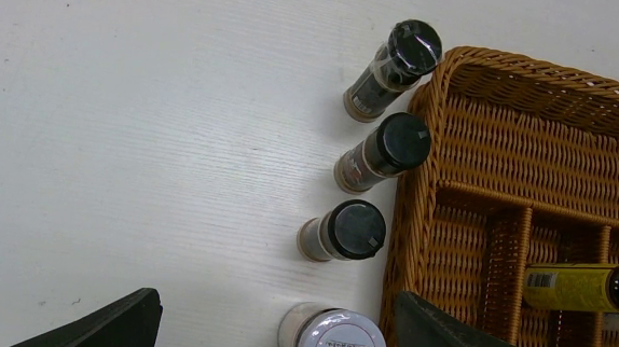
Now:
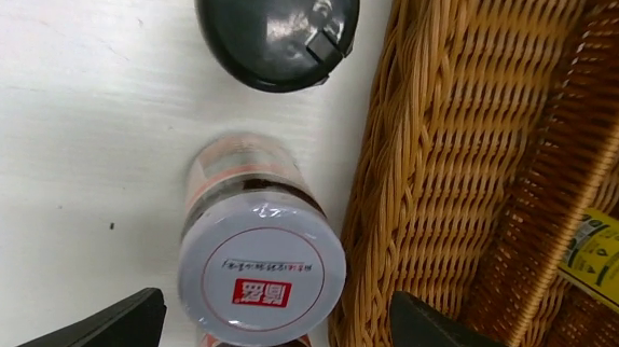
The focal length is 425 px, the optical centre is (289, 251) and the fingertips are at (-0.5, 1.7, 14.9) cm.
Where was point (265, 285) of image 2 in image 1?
out of view
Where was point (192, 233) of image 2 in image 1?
[305, 334]
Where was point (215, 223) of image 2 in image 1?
[318, 326]
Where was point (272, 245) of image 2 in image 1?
[348, 333]
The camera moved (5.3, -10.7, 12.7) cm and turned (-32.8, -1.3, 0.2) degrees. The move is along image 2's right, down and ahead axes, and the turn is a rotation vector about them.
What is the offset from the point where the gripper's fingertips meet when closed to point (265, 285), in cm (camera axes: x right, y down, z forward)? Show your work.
Same point in image 1: out of view, so can't triangulate
Depth ≈ 15.1 cm
Right of the camera = (x - centre x) × depth / focal length = (265 - 289) × 15.1 / 425 = -0.9 cm
Down from the camera = (y - centre y) × depth / focal length = (285 - 251) × 15.1 / 425 = 1.2 cm
Offset = (right, down, depth) - fingertips = (-0.9, 1.2, 15.1) - (-0.5, 1.7, 14.9) = (-0.4, -0.5, 0.2) cm
Would closing now pinch that exact spot? yes
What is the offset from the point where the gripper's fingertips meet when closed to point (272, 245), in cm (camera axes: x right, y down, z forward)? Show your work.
Same point in image 1: (348, 333)
Lens distortion: small
With the camera's turn undone = (348, 333) rotated by (32.8, 1.3, -0.2) degrees = (362, 80)
Parallax in y = 80 - 245 = -165 px
Pixels from centre = 80 - 251 = -171 px
Depth = (focal length × move down - pixels from centre × move ahead) / parallax = (425 × (-10.7) - (-171) × 12.7) / (-165) = (-4547.5 - (-2171.7)) / (-165) = -2375.8 / (-165) = 14.4 cm
Right of the camera = (x - centre x) × depth / focal length = (272 - 289) × 14.4 / 425 = -0.6 cm
Down from the camera = (y - centre y) × depth / focal length = (245 - 251) × 14.4 / 425 = -0.2 cm
Offset = (right, down, depth) - fingertips = (-0.6, -0.2, 14.4) - (-0.5, 1.7, 14.9) = (-0.1, -1.9, -0.5) cm
Would closing now pinch that exact spot? maybe
